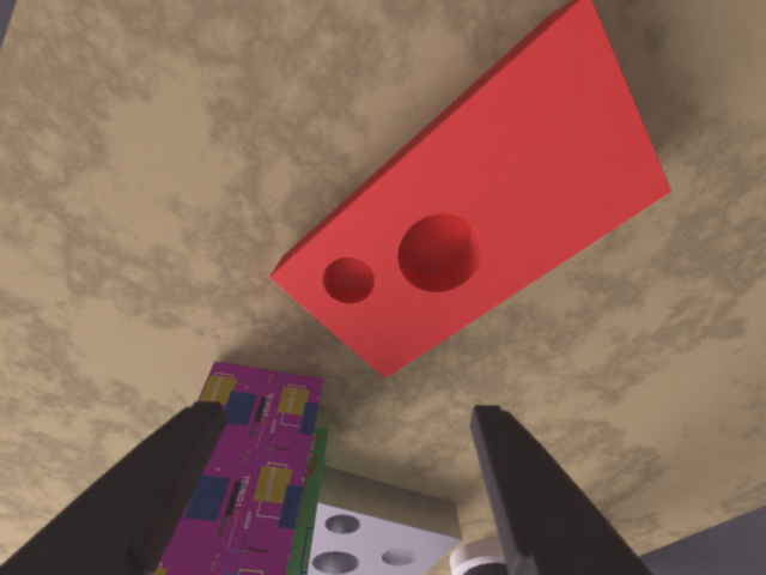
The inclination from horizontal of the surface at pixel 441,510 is 90°.
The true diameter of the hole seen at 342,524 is 0.035 m.
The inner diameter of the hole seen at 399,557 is 0.038 m.
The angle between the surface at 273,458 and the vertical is 24°.
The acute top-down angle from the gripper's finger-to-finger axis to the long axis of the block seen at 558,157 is 41°.
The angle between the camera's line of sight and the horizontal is 62°.
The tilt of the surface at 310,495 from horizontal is 90°.
